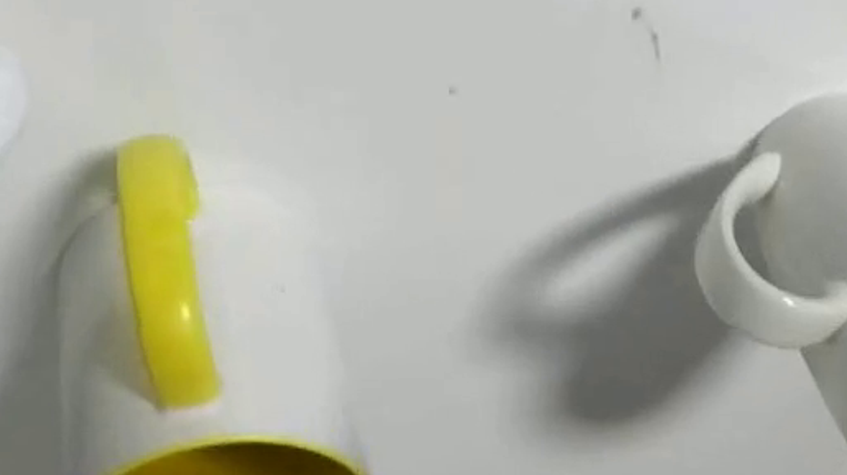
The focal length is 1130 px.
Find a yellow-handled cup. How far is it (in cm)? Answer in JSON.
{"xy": [203, 373], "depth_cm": 25.6}
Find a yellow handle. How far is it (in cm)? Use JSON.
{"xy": [158, 189], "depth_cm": 26.0}
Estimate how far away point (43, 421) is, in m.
0.38
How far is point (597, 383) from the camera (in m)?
0.43
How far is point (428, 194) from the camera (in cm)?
34.3
